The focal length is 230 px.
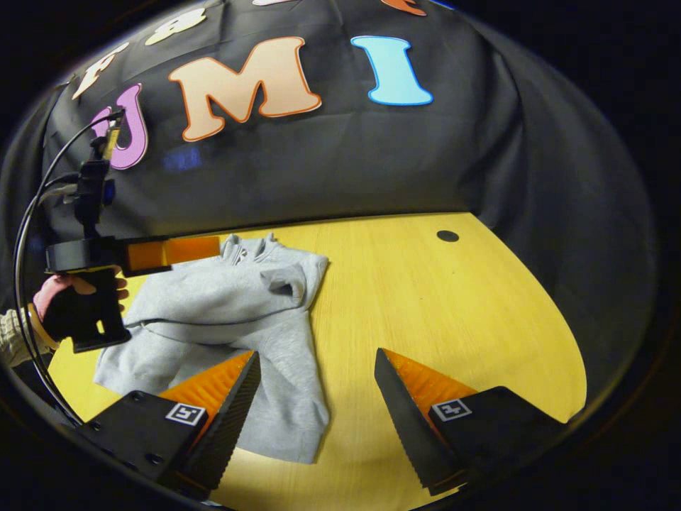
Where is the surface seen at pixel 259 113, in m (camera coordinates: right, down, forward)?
(-0.194, -0.415, 0.449)

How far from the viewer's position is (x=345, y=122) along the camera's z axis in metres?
0.480

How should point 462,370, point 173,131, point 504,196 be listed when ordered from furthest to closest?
point 504,196, point 173,131, point 462,370

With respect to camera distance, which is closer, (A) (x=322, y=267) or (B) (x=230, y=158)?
(A) (x=322, y=267)

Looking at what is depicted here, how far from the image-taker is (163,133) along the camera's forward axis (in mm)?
411

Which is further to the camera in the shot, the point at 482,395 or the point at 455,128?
the point at 455,128

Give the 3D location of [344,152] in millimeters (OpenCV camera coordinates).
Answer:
(16, -294, 524)

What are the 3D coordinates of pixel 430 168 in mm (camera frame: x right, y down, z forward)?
(245, -262, 537)

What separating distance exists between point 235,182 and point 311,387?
584mm

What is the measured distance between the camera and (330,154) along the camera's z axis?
20.67 inches

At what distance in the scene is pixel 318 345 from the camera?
0.289m

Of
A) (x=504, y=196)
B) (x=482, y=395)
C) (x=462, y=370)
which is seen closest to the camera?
(x=482, y=395)

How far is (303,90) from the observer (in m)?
0.423

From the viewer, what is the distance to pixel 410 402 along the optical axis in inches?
3.16

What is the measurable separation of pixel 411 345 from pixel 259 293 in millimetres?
250

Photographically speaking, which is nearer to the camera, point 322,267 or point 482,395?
point 482,395

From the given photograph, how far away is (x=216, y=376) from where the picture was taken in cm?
9.7

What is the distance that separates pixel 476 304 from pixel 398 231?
10.97 inches

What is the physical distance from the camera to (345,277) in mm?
412

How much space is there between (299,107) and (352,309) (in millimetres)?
540

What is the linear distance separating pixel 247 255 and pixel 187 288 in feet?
0.545

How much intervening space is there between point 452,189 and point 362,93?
1.246 feet

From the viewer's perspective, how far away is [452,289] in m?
0.352
